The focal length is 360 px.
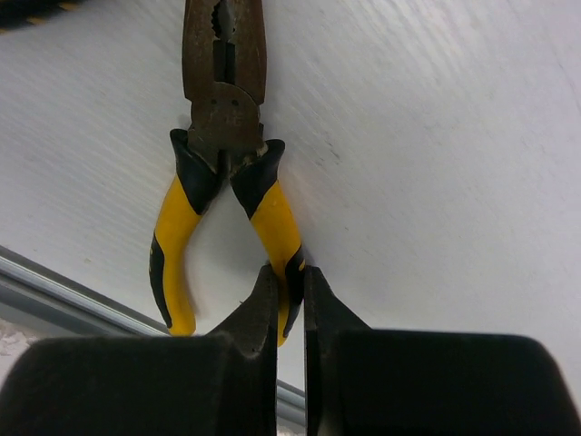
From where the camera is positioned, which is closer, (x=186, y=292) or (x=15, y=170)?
(x=15, y=170)

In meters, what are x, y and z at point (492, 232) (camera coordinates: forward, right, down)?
(0.141, 0.079, 0.005)

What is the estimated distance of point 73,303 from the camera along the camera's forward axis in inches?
6.22

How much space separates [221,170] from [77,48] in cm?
4.9

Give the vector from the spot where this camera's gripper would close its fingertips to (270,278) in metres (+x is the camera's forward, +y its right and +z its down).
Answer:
(-0.022, -0.007, -0.003)

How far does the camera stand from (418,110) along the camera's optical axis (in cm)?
11.0

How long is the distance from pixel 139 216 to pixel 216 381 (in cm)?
10.7

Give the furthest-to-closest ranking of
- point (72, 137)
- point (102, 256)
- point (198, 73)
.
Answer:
1. point (102, 256)
2. point (72, 137)
3. point (198, 73)

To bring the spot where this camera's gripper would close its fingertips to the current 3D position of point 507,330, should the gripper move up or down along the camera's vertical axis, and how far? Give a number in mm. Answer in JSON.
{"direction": "down", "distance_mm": 33}

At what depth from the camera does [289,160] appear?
118 mm

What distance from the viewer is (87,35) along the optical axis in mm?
93

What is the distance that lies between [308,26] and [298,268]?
77mm

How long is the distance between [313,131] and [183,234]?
54 millimetres

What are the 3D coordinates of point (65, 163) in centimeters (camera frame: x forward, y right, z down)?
(11.4, -7.4, -1.8)

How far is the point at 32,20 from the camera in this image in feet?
0.29

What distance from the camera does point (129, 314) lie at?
163 mm

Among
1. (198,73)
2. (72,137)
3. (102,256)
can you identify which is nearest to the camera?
(198,73)

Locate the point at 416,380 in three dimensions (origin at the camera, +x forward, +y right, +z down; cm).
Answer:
(3.2, 1.1, 1.4)

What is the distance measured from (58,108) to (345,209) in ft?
0.32

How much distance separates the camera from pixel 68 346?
3.4 cm

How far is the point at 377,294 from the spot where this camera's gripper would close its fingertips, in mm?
42

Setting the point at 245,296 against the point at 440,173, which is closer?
the point at 440,173

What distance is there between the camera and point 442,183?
0.13 m

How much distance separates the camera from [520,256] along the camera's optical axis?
0.15 m

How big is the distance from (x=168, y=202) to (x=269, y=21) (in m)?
0.06

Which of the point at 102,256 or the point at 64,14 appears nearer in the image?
the point at 64,14

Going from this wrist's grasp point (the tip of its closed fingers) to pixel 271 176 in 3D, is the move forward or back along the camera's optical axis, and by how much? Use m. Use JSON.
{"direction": "back", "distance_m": 0.042}
